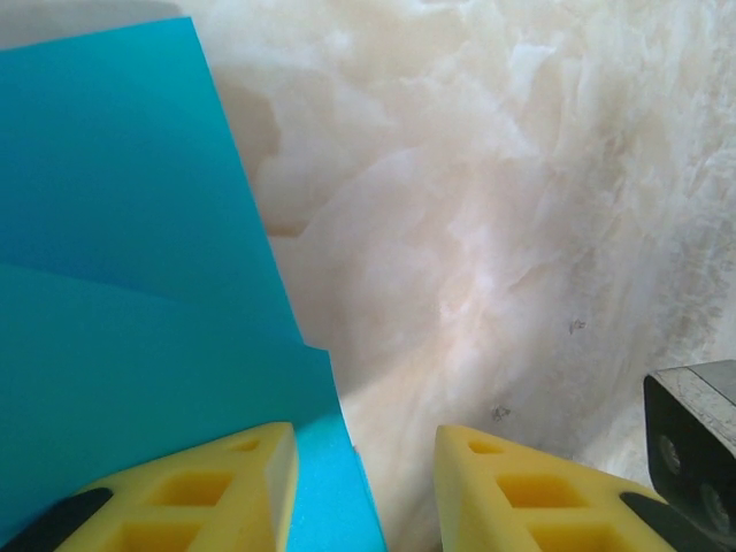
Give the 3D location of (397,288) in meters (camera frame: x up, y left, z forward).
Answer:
(-0.002, -0.009, 0.106)

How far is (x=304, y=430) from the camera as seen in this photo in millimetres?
96

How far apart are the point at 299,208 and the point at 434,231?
39 millimetres

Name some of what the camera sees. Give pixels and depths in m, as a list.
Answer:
- paper (128, 289): 0.064 m

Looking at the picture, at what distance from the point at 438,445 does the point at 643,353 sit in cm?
21.3

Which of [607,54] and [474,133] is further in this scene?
[607,54]

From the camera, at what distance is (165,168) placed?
65 mm

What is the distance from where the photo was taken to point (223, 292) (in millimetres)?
75

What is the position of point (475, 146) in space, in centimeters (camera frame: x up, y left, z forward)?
(3.3, -2.9, 11.3)

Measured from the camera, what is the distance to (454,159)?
0.108m

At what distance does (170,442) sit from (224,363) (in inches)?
0.59

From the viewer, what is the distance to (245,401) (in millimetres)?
82

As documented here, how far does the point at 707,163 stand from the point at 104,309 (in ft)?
0.983

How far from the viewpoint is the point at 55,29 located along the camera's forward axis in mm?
55

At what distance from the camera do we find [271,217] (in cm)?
8.0

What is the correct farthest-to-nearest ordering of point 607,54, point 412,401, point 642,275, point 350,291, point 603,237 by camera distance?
1. point 642,275
2. point 603,237
3. point 607,54
4. point 412,401
5. point 350,291

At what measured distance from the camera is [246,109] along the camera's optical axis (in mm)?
73
